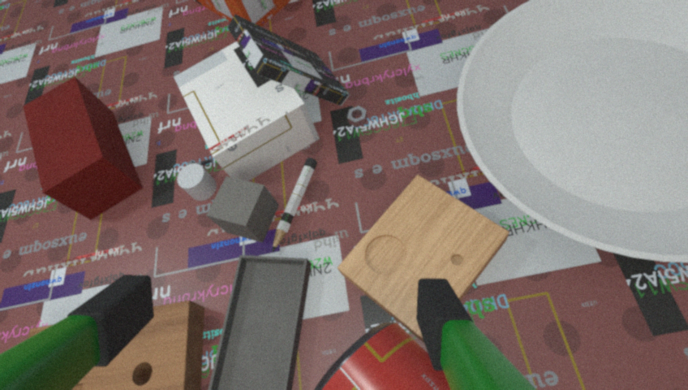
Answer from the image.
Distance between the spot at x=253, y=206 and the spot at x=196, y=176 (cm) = 7
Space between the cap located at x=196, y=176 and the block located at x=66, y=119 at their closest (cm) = 5
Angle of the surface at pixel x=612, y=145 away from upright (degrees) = 90
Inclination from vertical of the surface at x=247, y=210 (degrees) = 89
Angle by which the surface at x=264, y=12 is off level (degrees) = 90
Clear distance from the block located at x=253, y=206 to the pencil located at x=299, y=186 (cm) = 1
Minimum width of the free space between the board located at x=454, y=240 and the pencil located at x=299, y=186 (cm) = 6
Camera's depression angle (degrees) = 60
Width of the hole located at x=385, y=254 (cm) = 3
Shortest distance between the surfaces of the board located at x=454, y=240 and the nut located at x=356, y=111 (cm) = 8
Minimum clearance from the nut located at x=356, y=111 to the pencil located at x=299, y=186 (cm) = 5
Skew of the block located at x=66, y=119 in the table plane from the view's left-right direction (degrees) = 59
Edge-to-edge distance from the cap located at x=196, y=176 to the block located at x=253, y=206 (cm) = 3
